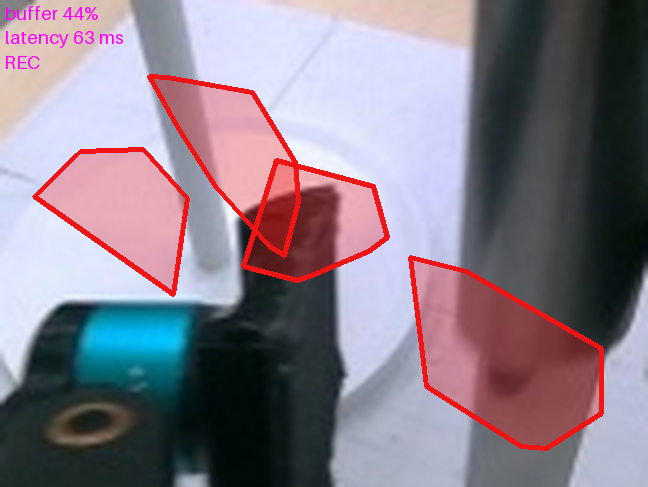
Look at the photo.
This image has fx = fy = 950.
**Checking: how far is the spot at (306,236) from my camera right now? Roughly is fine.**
4 inches or so.

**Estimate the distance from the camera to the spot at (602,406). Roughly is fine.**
16 inches from the camera.

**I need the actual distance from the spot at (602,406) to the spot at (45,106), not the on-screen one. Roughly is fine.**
About 14 inches, straight-line.

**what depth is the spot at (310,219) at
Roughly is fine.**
It's about 4 inches away.

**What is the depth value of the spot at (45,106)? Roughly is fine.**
Around 22 inches.

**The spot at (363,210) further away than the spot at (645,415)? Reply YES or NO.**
YES

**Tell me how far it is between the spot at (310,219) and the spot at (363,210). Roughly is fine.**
It comes to 15 inches.

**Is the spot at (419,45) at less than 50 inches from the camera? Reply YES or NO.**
YES

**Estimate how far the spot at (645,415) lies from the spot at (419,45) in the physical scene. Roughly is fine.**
Around 11 inches, point to point.

